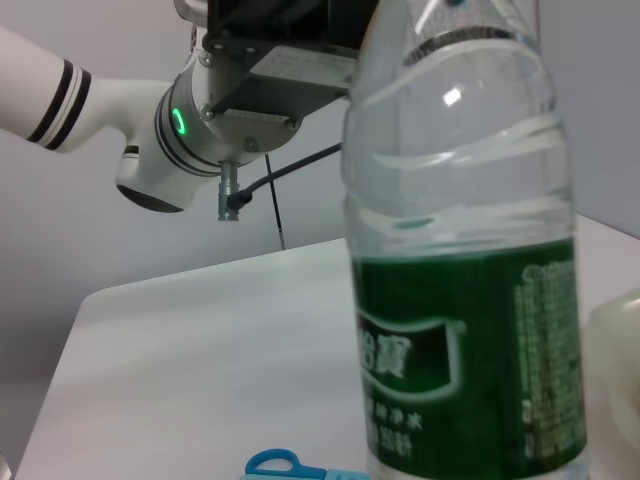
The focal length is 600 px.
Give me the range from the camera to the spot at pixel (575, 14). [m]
0.688 m

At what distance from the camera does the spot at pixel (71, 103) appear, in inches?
11.5 in

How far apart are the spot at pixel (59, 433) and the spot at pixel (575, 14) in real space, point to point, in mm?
667 mm

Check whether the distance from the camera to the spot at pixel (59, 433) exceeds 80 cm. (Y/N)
N

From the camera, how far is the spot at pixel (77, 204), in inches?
27.8 in

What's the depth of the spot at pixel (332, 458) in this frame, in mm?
395 mm

